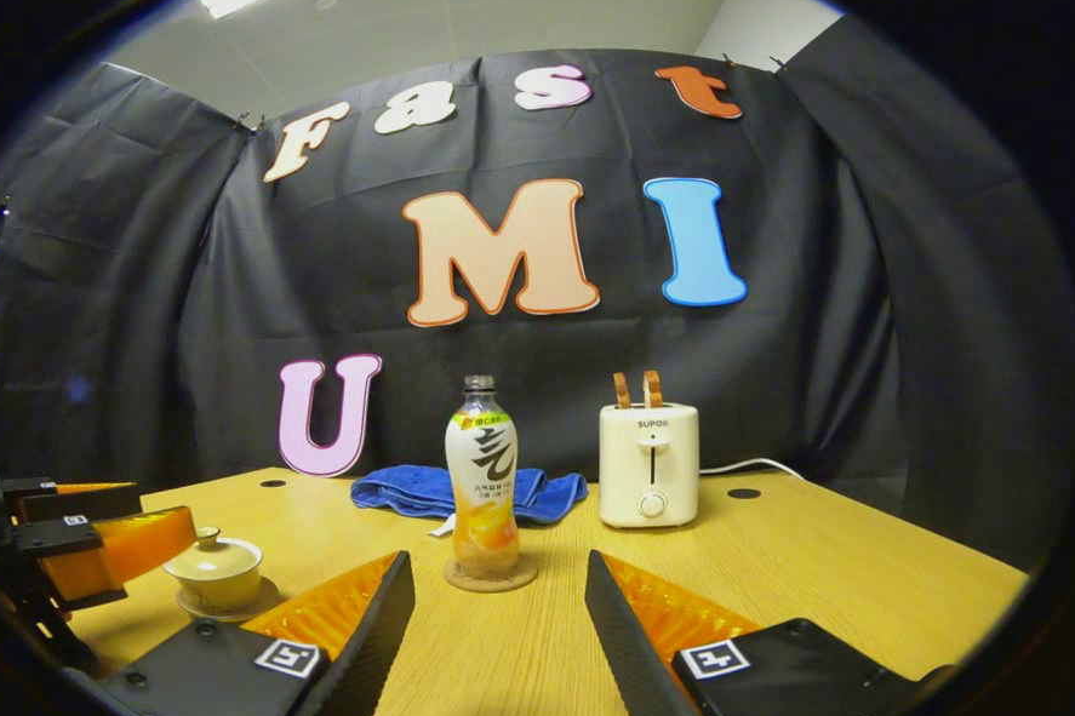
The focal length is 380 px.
Suppose the white toaster slid a tiny bit left within the picture. Would its on-screen distance from the bottle at (478,437) grow? no
Which side edge of the image is the bottle at (478,437) not nearer to than the white toaster, left or right? right
